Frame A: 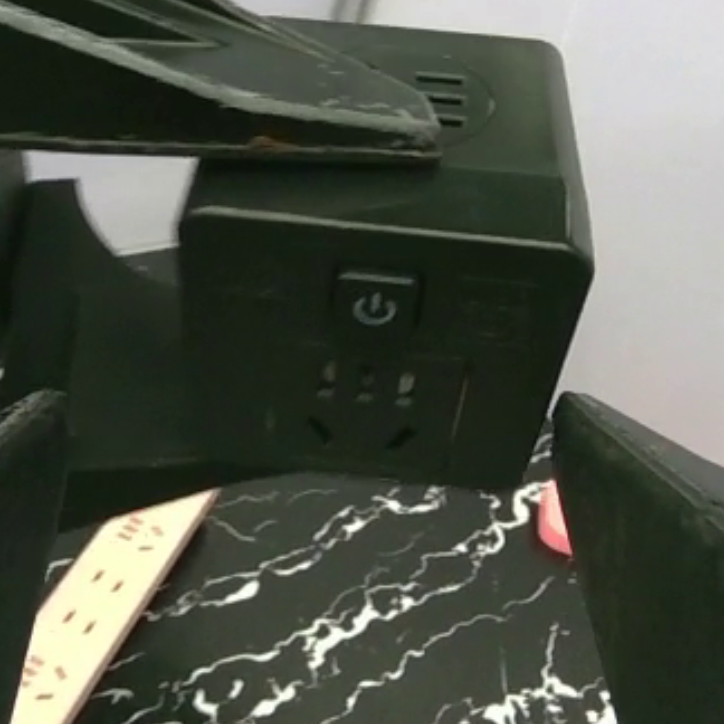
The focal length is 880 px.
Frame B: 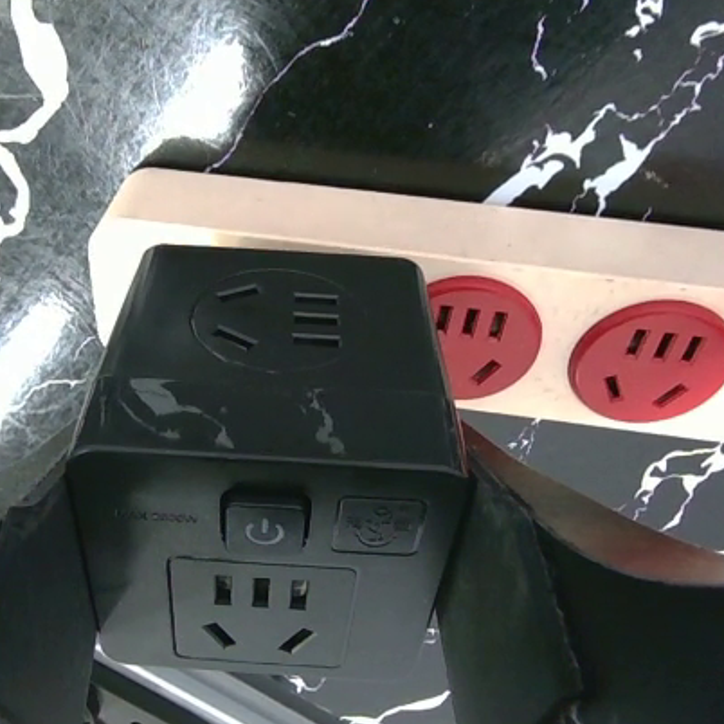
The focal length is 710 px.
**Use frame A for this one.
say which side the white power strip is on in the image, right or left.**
left

